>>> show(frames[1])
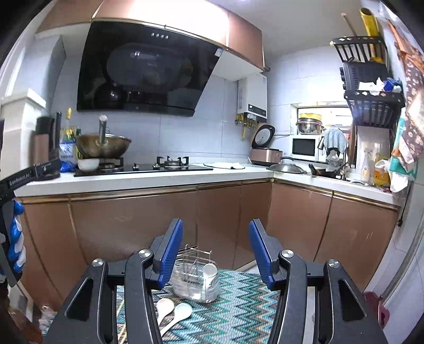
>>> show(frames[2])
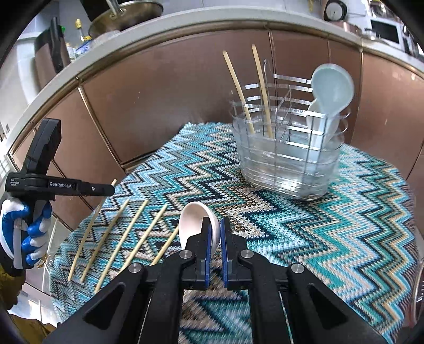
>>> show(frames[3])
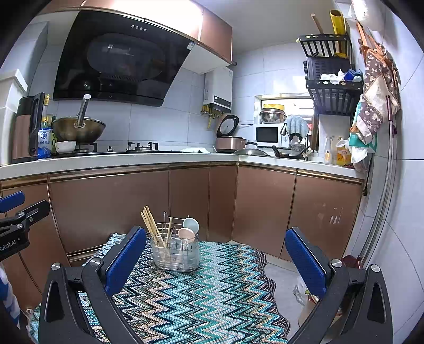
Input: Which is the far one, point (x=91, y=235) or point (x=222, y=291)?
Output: point (x=91, y=235)
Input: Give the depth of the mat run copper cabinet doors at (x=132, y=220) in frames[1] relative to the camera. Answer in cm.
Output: 59
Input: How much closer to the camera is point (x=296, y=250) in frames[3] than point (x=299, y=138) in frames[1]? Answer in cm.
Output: 131
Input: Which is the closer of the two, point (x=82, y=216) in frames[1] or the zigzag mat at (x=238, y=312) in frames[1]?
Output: zigzag mat at (x=238, y=312) in frames[1]
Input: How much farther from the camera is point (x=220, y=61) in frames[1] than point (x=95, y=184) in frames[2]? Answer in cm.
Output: 84
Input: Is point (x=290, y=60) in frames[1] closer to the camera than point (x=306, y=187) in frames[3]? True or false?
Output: False
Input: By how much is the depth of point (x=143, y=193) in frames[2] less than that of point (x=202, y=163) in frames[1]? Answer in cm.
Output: 107
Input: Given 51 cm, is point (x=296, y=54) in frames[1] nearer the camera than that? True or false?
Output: False
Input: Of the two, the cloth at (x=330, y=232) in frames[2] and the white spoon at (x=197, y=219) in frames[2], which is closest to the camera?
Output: white spoon
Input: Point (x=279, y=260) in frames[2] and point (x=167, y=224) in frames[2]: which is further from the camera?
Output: point (x=167, y=224) in frames[2]
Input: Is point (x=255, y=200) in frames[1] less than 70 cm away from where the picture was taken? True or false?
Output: False
